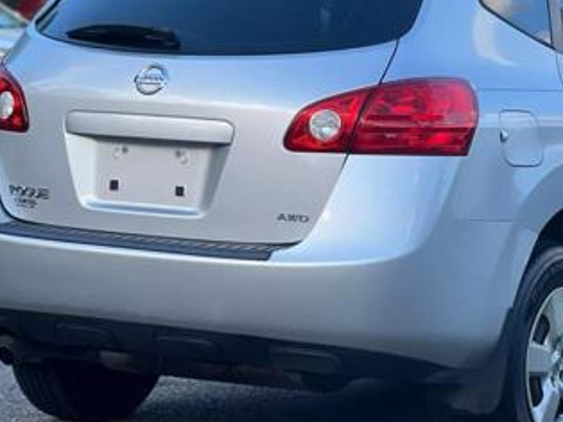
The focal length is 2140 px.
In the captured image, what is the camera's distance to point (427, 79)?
590 centimetres

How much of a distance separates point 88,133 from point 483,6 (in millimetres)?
1216

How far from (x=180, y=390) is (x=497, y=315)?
2.05 metres

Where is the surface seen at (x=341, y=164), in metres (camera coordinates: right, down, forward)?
(0.16, -0.13, 5.81)

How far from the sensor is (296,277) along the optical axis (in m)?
5.77

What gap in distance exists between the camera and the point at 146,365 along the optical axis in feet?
20.5

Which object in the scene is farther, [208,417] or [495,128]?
[208,417]

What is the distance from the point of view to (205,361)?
240 inches

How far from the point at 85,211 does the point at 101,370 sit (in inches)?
41.4

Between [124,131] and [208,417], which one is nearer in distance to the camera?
[124,131]

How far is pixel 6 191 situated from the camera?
20.9ft

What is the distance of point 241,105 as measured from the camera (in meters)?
5.92

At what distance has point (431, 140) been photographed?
583 cm

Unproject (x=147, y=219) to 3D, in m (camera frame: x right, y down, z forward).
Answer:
(-0.37, 0.02, 6.03)

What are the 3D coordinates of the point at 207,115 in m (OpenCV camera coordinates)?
(-0.21, -0.26, 5.96)

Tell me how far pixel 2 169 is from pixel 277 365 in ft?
3.54

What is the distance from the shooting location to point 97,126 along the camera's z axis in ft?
20.1

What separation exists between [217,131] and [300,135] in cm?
25

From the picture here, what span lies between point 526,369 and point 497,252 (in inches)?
15.8

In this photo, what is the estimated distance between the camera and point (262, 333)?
585 centimetres
